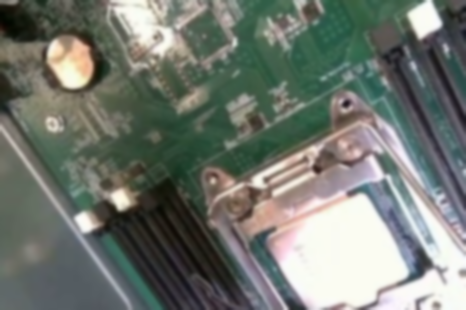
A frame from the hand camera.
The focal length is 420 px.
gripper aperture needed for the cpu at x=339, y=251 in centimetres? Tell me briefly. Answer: Looks like 4.3 centimetres.
